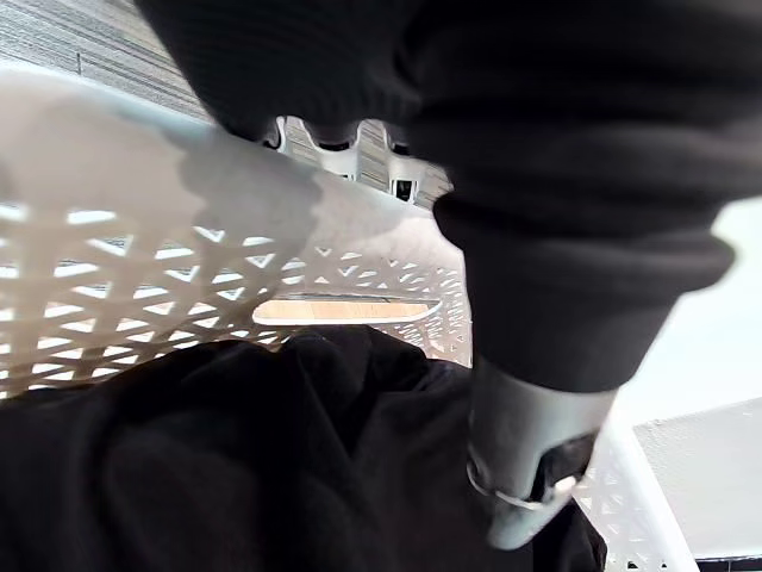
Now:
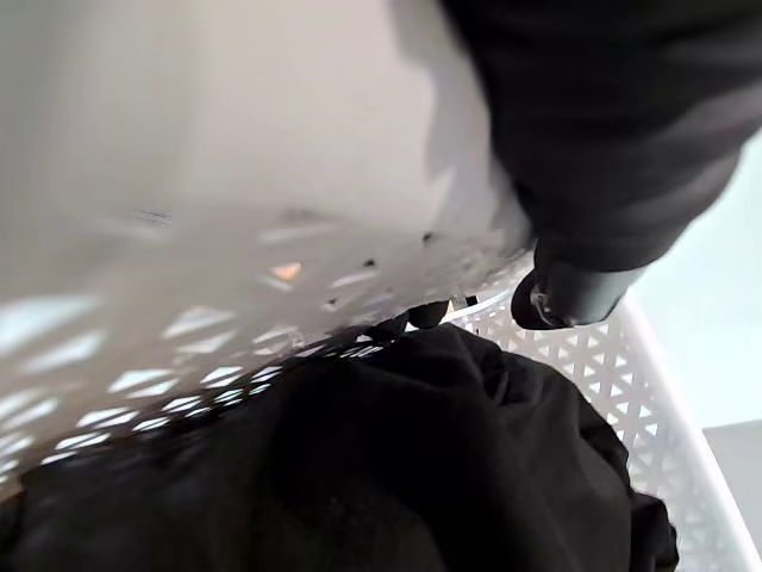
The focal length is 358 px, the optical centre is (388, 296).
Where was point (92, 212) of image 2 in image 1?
out of view
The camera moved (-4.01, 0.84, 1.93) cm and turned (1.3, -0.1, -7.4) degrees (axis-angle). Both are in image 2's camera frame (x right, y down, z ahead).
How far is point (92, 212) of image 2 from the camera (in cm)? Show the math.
Same point in image 1: out of view, so can't triangulate
Depth ≈ 2.6 cm
